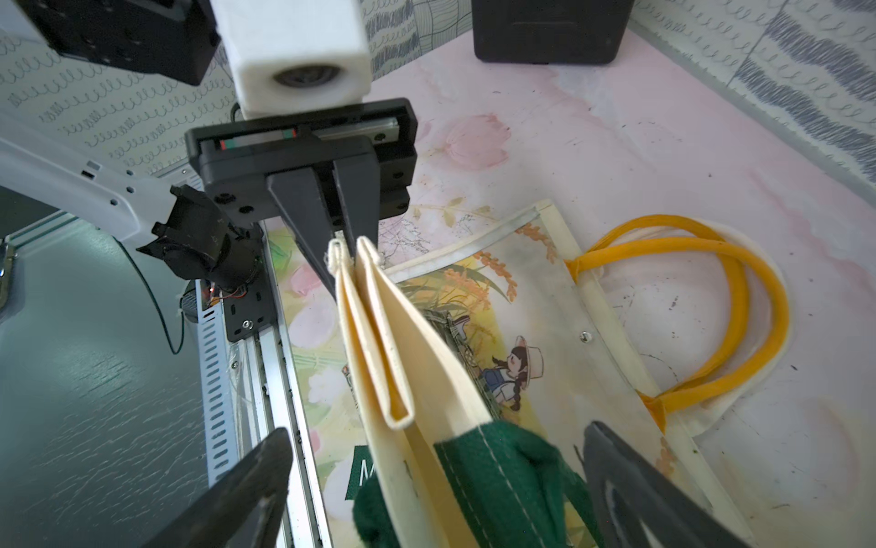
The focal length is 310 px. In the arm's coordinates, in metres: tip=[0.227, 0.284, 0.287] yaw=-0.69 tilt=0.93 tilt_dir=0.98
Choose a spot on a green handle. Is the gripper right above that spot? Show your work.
Green handle: at (497, 474)
Going straight down, the gripper lands at: (437, 442)
Offset right in the image ~ 0.018 m
Offset up in the image ~ -0.008 m
Image right, in the arm's axes = (cos(yaw), sin(yaw)) = (cos(-0.69), sin(-0.69)) = (0.771, -0.637)
Image up, in the arm's axes = (-sin(yaw), cos(yaw)) = (0.637, 0.771)
Move = offset right * image right + offset up * image up = 0.018 * (0.771, -0.637) + (-0.008) * (0.637, 0.771) = (0.009, -0.018) m
New position = tip + move = (0.227, 0.284) + (0.009, -0.018) = (0.236, 0.266) m
Length of the move = sqrt(0.009**2 + (-0.018)**2) = 0.02012 m
Lined up (within 0.02 m)? 0.02012 >= 0.02, so no
